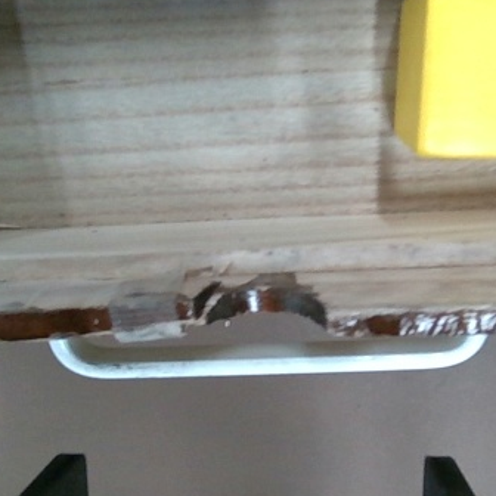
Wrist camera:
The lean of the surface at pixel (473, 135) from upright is 87 deg.
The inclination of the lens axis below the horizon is 74 deg.
